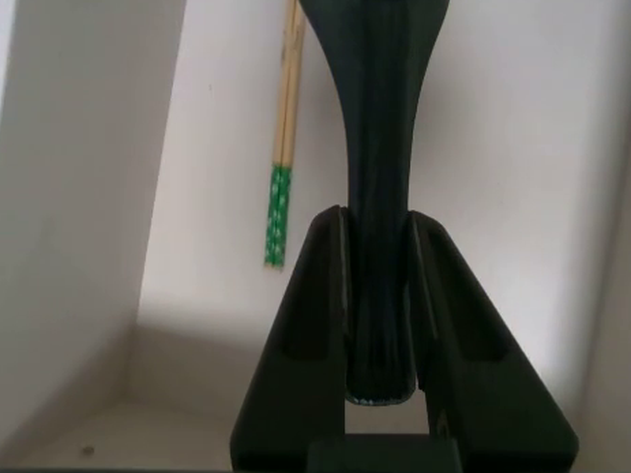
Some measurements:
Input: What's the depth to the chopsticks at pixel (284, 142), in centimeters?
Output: 31.6 cm
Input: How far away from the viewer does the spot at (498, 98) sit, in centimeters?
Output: 28.5 cm
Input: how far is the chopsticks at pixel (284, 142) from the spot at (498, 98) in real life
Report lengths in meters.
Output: 0.147 m
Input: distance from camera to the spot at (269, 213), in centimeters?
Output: 31.9 cm
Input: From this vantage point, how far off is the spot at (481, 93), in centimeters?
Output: 28.7 cm
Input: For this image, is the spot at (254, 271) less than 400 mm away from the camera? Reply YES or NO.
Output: YES
